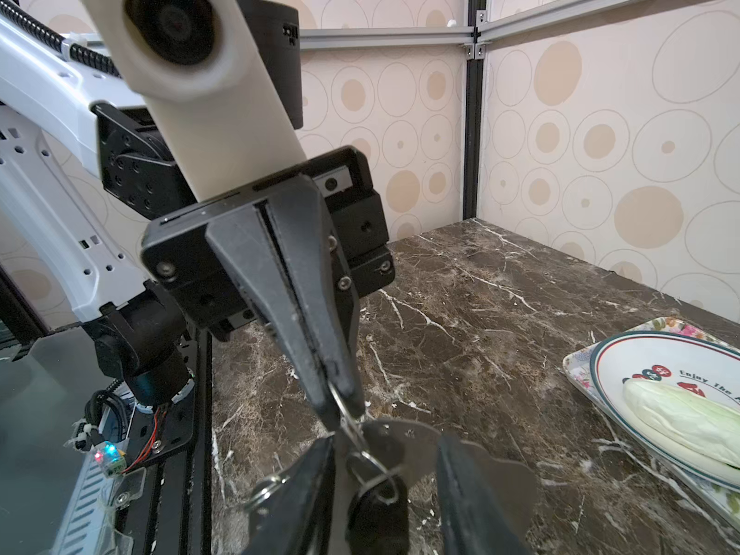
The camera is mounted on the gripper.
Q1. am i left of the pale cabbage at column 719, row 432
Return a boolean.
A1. true

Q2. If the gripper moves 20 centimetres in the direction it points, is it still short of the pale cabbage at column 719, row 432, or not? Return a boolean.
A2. false

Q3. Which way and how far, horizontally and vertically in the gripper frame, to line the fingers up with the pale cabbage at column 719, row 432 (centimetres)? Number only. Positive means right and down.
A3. 29.3, 14.9

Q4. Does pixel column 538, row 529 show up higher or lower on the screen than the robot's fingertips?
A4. lower

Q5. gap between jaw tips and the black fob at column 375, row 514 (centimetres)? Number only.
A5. 1.5

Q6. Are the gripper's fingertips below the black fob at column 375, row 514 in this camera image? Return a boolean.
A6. false

